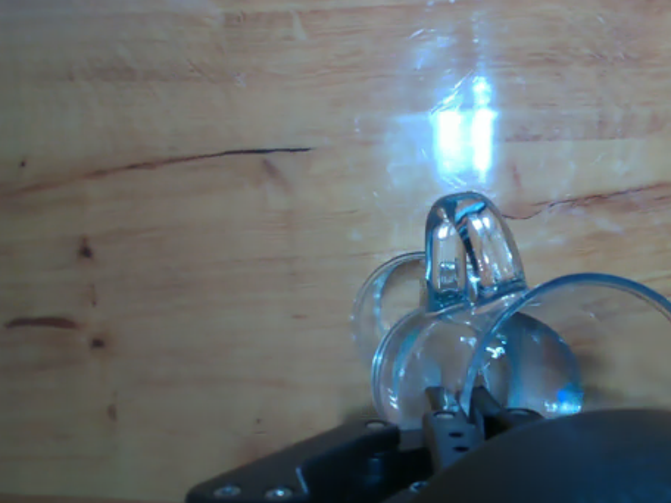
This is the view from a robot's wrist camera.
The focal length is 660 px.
In three-dimensional space, how far apart are the surface at (21, 439) and the surface at (97, 106)? Answer in metres.
Answer:
~0.273 metres.
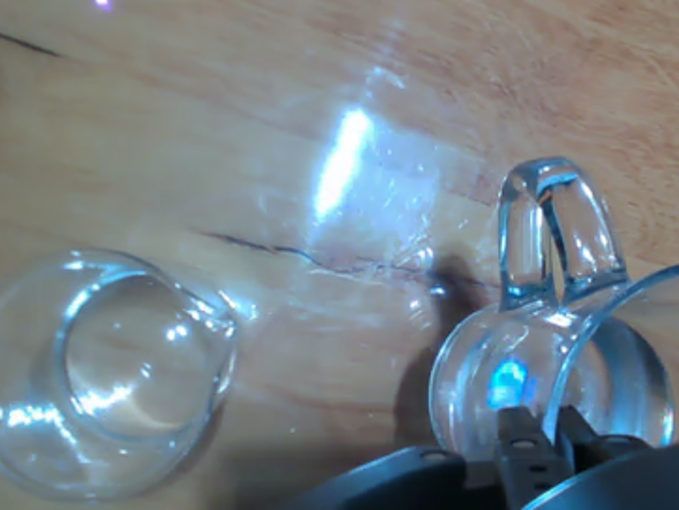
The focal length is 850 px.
In three-dimensional space, how far apart are the surface at (305, 334) and the surface at (49, 200)? Answer in metres.
Answer:
~0.133 metres.
